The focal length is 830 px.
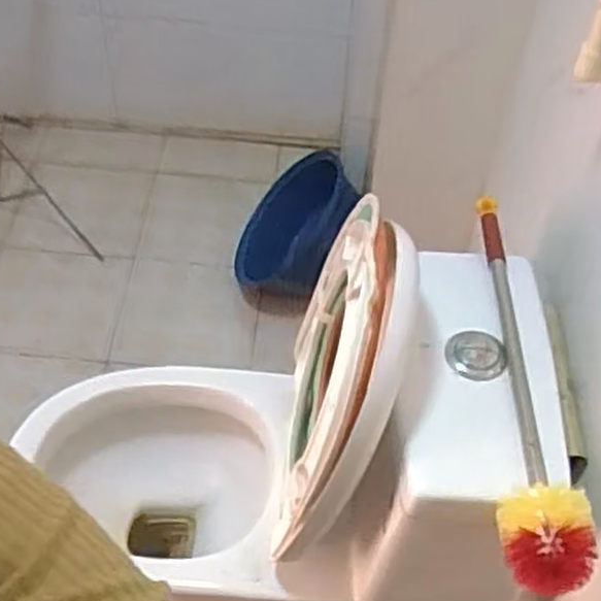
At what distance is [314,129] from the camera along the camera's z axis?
243.5cm

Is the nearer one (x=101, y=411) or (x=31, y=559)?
(x=31, y=559)

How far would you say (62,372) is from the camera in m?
1.774

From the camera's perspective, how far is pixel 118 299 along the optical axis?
204.5 centimetres

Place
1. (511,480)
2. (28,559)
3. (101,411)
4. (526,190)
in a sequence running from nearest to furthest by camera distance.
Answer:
(28,559) → (511,480) → (101,411) → (526,190)

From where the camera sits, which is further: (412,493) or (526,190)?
(526,190)

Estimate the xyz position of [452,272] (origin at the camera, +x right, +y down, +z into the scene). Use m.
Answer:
(0.198, -0.034, 1.073)

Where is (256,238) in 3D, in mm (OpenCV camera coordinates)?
(-105, -144, 2019)

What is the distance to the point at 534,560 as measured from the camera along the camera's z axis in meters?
0.761

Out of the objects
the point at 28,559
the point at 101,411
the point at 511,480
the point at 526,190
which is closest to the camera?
the point at 28,559

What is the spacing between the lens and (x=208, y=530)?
4.556 ft

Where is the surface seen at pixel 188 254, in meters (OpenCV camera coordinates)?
(-0.272, -0.107, 2.049)

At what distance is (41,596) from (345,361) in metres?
0.492

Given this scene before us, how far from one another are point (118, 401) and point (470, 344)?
594mm

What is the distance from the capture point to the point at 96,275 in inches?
80.77

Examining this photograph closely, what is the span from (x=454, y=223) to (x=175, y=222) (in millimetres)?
689

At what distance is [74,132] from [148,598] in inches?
84.06

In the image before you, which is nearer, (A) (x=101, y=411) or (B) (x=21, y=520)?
(B) (x=21, y=520)

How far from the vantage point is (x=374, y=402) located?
817mm

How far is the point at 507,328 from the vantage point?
1015 mm

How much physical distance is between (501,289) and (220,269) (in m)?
1.073

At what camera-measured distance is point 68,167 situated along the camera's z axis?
2228 millimetres

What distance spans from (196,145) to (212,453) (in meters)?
1.208
